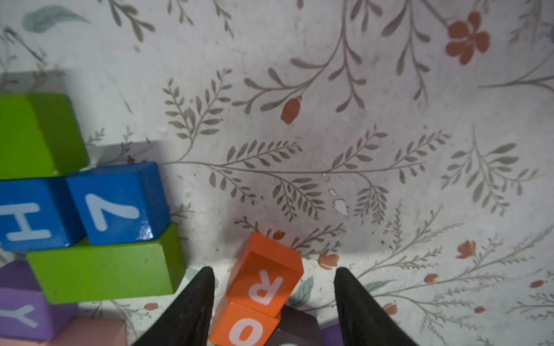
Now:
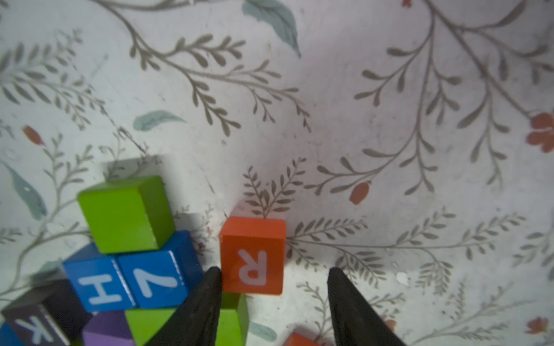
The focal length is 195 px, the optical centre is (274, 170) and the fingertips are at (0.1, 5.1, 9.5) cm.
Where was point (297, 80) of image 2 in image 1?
out of view
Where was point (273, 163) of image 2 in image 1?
[195, 76]
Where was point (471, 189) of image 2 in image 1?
[400, 104]
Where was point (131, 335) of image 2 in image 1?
[38, 285]
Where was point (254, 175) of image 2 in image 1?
[175, 90]
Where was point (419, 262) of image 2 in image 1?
[356, 188]
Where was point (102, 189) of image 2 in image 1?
out of view
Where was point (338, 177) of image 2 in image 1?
[267, 91]
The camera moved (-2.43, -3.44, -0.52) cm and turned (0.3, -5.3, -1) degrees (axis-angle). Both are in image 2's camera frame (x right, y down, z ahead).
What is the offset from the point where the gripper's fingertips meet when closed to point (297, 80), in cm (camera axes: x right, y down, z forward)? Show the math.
Match in image 1: out of view, so can't triangulate
Depth ≈ 8.0 cm
Right of the camera ≈ 0.9 cm
Down from the camera ≈ -3.5 cm
Offset = (right, down, depth) - fingertips = (0.9, -3.5, 8.0) - (0.1, 5.1, 9.5) = (0.8, -8.6, -1.5) cm
Would closing now pinch that exact spot? no
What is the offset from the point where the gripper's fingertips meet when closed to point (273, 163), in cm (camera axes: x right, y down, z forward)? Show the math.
Match in image 1: (195, 76)
Lens distortion: small
Without the rotation = (195, 76) rotated by (-0.3, 5.3, 1) degrees = (217, 79)
Shift in y = 79 - 163 = -84 px
Pixels from centre = 79 - 170 = -91 px
Depth = (focal length * move down - pixels from centre * move ahead) / shift = (195 * (-3.44) - (-91) * (-0.52)) / (-84) = (-670.8 - 47.32) / (-84) = -718.12 / (-84) = 8.5 cm
Right of the camera = (x - centre x) * depth / focal length = (273 - 274) * 8.5 / 195 = 0.0 cm
Down from the camera = (y - centre y) * depth / focal length = (163 - 170) * 8.5 / 195 = -0.3 cm
Offset = (right, down, depth) - fingertips = (0.0, -0.3, 8.5) - (0.1, 5.1, 9.5) = (-0.1, -5.4, -1.0) cm
Would closing now pinch that exact spot? no
